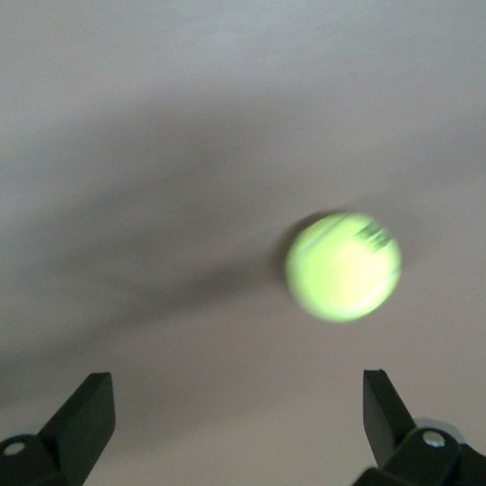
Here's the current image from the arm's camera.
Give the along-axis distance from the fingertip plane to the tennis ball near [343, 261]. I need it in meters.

0.099 m

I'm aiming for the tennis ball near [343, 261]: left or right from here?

right

